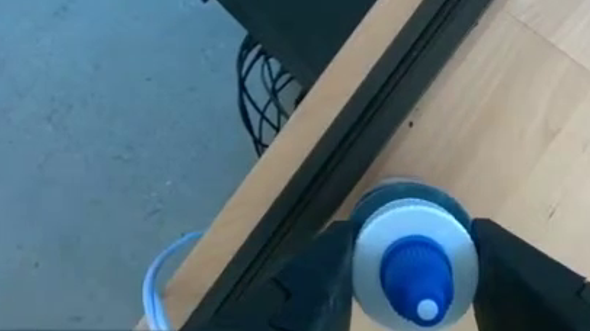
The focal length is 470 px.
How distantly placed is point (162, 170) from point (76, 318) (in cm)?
38.8

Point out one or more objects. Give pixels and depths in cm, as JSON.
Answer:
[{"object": "small white bottle", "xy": [416, 276], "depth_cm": 8.2}]

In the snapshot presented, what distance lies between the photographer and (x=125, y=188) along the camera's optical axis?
1116 mm

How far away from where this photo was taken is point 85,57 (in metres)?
1.140

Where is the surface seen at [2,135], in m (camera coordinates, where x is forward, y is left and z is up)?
(1.183, 0.661, 0.068)

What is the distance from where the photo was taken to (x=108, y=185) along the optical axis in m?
1.126

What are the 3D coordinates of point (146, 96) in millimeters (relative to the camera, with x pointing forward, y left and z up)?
(1109, 326, 154)

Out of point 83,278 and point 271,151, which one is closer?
point 271,151

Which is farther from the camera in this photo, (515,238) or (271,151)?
(271,151)

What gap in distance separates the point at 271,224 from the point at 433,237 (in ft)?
0.370

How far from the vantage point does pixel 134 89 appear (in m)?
1.115

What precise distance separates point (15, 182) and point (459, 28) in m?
1.220

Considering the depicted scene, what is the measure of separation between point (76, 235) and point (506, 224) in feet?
3.695

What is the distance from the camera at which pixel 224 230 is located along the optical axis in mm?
204

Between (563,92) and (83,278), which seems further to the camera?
(83,278)

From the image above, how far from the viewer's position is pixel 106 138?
1.128 metres

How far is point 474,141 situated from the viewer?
0.180m

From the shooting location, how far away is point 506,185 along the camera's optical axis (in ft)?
0.580
